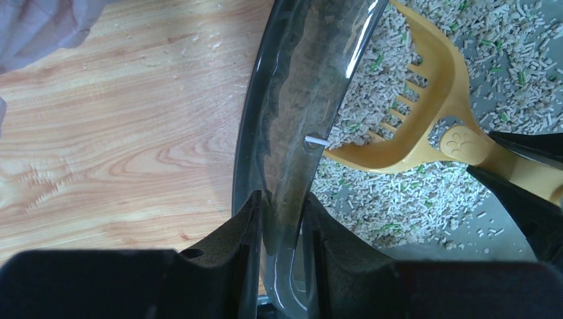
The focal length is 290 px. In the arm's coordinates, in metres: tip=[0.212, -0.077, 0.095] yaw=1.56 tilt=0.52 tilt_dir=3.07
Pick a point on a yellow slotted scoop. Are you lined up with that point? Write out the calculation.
Yellow slotted scoop: pixel (386, 156)
Going straight down, the gripper lands at: (280, 145)
Error right in the image ≈ 0.077 m
Error up in the image ≈ 0.000 m
Image right, in the arm's axes = (cos(yaw), sin(yaw)) = (cos(1.56), sin(1.56)) = (0.011, 1.000)
Image up, in the arm's axes = (-sin(yaw), cos(yaw)) = (-1.000, 0.011)
Move = error right * image right + error up * image up = 0.077 * (0.011, 1.000) + 0.000 * (-1.000, 0.011) = (0.001, 0.077) m
Target = tip + move = (0.212, -0.077) + (0.001, 0.077) = (0.213, 0.000) m
Distance to move = sqrt(0.001^2 + 0.077^2) = 0.077 m
Lined up (within 0.02 m)? 0.077 >= 0.02, so no
